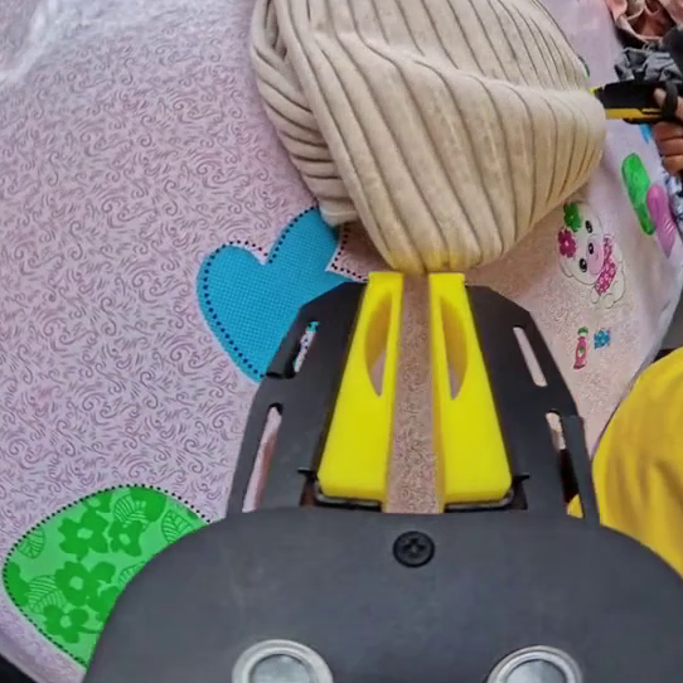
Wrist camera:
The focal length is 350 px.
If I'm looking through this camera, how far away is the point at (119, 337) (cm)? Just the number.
15.8
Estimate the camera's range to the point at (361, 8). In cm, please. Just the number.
14.1
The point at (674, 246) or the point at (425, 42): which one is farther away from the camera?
point at (674, 246)
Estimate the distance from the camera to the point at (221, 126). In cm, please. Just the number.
16.6
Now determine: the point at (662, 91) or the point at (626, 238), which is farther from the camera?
point at (626, 238)
